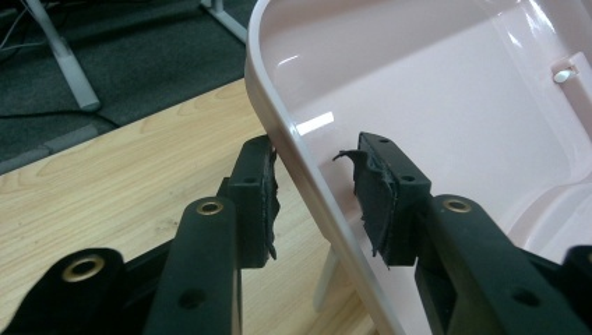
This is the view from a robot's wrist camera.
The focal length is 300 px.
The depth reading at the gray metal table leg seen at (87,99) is 115.0 centimeters.
